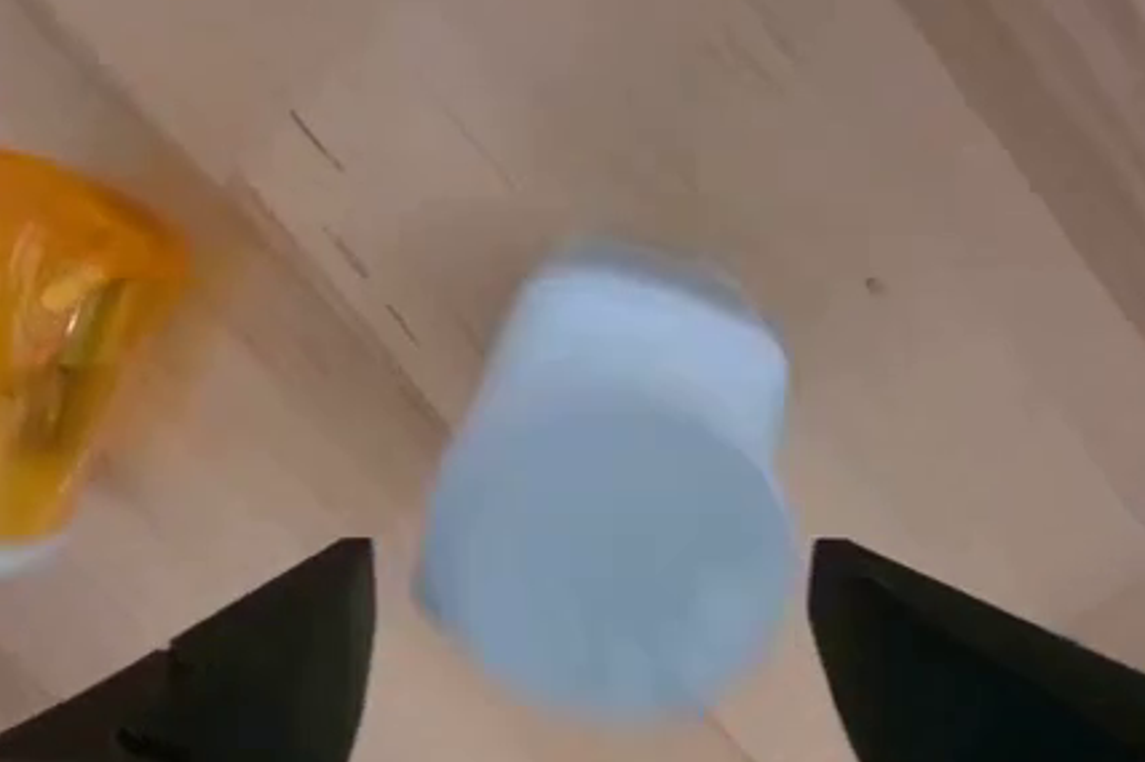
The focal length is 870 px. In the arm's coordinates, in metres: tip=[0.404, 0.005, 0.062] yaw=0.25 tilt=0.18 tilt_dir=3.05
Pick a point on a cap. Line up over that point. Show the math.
Cap: at (603, 538)
Going straight down, the gripper lands at: (604, 571)
Error right in the picture ≈ 0.001 m
Error up in the picture ≈ 0.011 m
Picture right, in the arm's axes = (cos(yaw), sin(yaw)) = (cos(0.25), sin(0.25)) = (0.969, 0.247)
Picture up, in the arm's axes = (-sin(yaw), cos(yaw)) = (-0.247, 0.969)
Move = error right × picture right + error up × picture up = 0.001 × (0.969, 0.247) + 0.011 × (-0.247, 0.969) = (-0.002, 0.011) m
New position = tip + move = (0.404, 0.005) + (-0.002, 0.011) = (0.402, 0.016) m
Distance to move = √((-0.002)² + 0.011²) = 0.011 m
Lined up before moving (within 0.02 m)? 0.011 < 0.02, so yes
